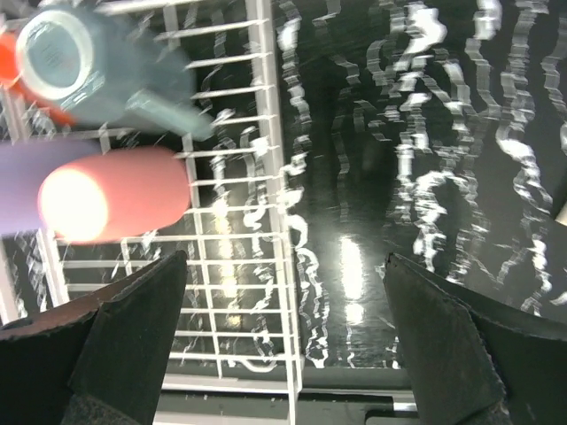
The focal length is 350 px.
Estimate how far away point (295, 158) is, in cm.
35.4
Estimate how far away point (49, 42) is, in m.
0.206
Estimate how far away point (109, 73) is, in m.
0.211
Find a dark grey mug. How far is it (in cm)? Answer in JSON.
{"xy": [87, 61], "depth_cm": 20.4}
